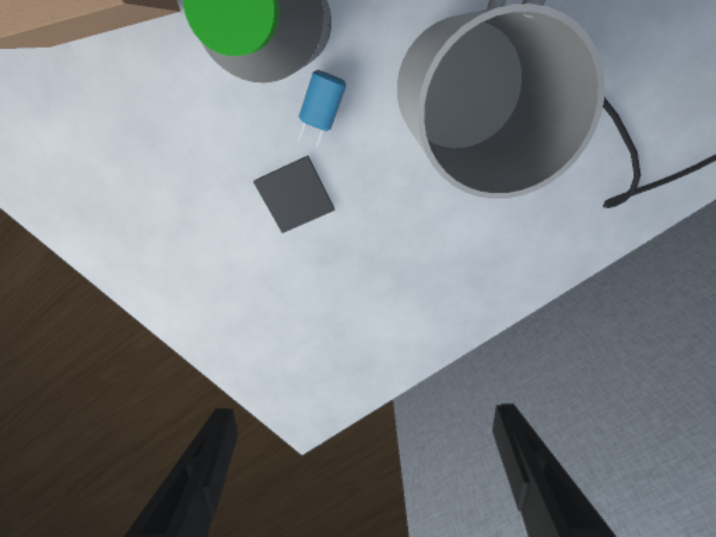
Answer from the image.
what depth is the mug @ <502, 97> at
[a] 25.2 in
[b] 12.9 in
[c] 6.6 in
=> b
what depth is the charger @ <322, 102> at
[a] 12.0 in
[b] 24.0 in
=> a
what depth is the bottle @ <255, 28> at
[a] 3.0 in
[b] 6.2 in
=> b
